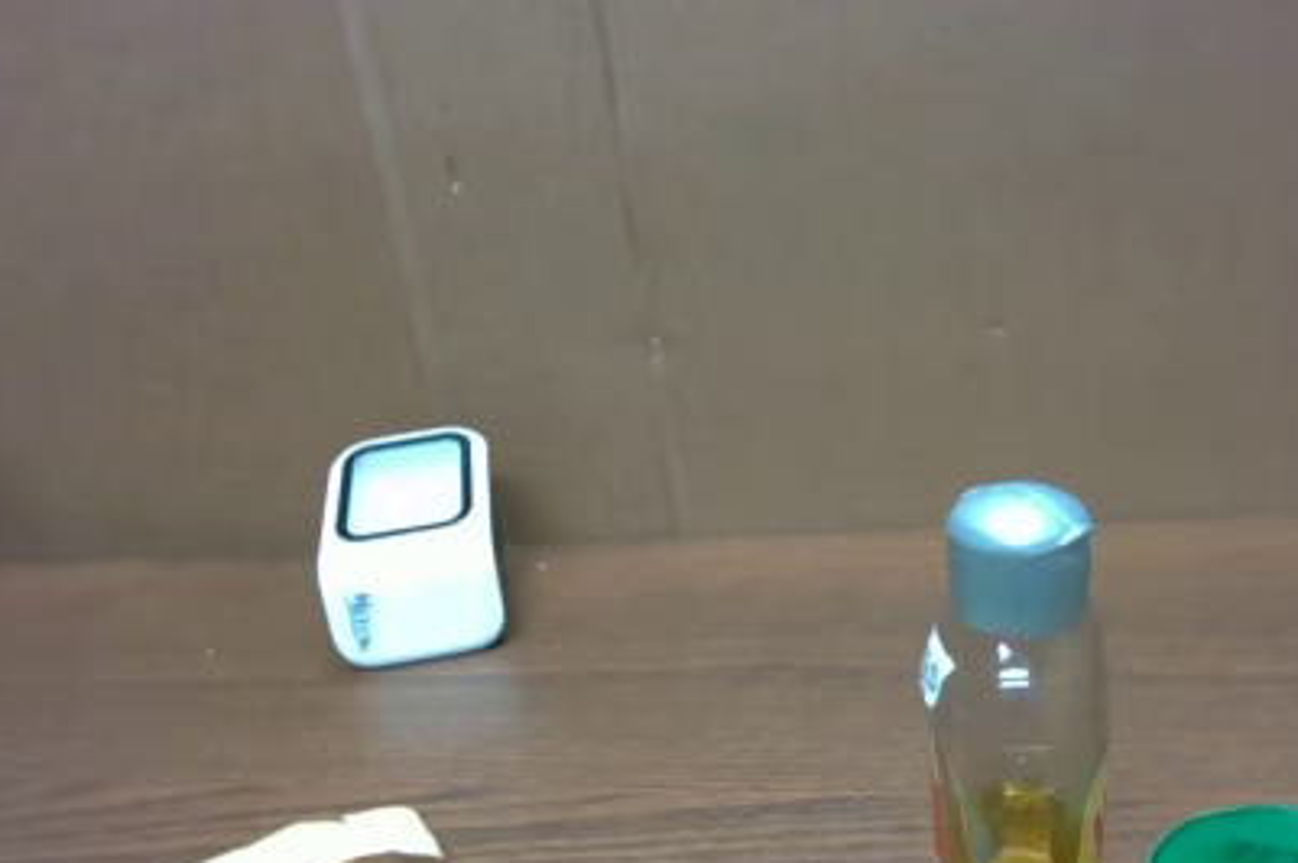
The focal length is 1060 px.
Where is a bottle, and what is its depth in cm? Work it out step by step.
Location: (1010, 669)
Opposite edges: (935, 786), (1100, 781)
Apparent size = √((1100 - 935)² + (786 - 781)²) = 165 px
Physical size ≈ 3.8 cm
Distance from the camera = focal length · physical size / apparent size = 1060 · 3.8 / 165 = 24.4 cm
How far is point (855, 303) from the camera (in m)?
0.57
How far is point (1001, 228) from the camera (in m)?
0.54
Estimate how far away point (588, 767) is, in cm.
44.6
